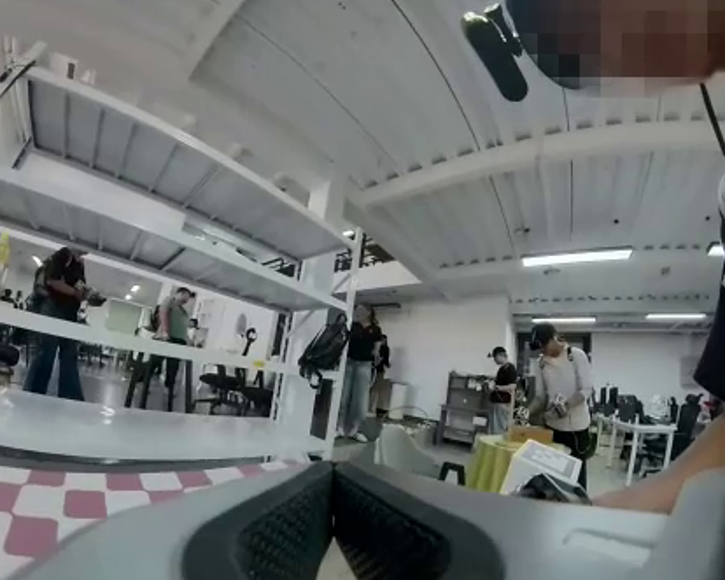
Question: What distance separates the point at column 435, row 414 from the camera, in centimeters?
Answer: 500.1

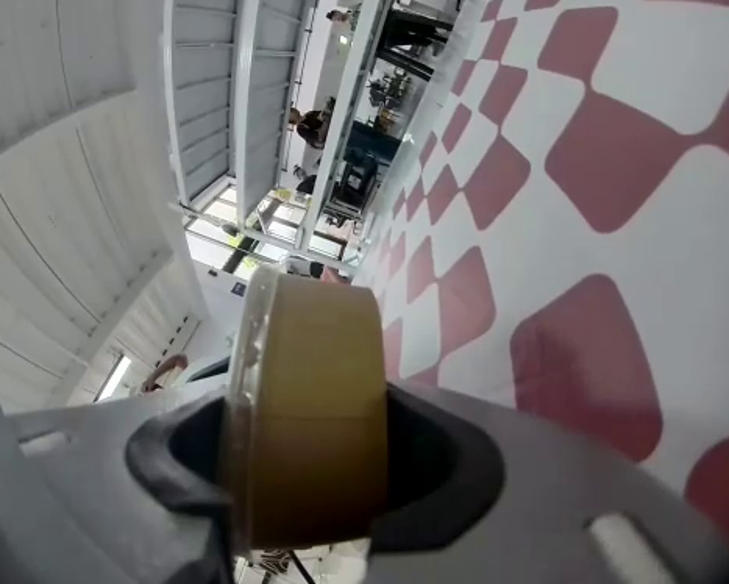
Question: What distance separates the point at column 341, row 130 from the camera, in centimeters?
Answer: 88.0

